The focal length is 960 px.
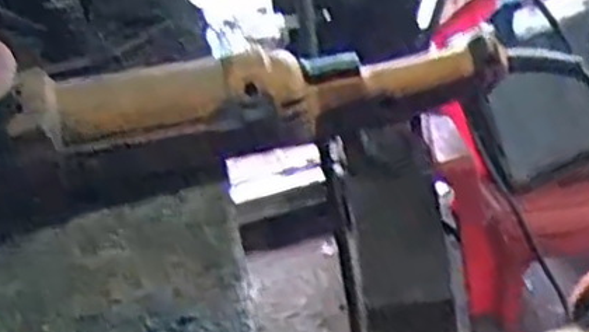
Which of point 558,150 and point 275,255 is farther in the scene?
point 275,255

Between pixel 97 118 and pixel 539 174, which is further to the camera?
pixel 539 174

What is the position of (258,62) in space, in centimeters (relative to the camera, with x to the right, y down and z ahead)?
(-2.1, -6.1, 56.4)

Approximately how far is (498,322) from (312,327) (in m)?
0.334

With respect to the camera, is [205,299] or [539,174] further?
[539,174]

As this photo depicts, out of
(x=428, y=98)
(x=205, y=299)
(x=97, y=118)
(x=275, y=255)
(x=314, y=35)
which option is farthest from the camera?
(x=275, y=255)

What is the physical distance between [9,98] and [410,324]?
1.279 m

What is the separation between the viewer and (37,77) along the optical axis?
551mm

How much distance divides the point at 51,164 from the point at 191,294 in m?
0.121

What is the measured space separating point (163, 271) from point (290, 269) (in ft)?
4.263

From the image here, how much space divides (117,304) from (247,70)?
0.156 m

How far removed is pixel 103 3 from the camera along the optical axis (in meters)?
0.778

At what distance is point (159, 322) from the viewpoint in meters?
0.478

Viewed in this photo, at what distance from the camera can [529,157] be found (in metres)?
1.623

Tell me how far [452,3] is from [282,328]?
69.1 cm

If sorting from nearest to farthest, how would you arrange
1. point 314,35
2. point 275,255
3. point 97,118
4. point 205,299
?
point 205,299 < point 97,118 < point 314,35 < point 275,255

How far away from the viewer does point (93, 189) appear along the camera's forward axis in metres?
0.566

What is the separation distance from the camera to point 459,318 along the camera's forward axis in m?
1.704

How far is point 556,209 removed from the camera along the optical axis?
1612 millimetres

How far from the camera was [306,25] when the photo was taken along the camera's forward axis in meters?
1.591

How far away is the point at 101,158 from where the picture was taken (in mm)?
555

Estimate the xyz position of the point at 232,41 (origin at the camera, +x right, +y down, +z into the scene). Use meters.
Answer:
(-0.109, -0.218, 1.676)

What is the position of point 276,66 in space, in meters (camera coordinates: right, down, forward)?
(-0.011, -0.059, 0.571)
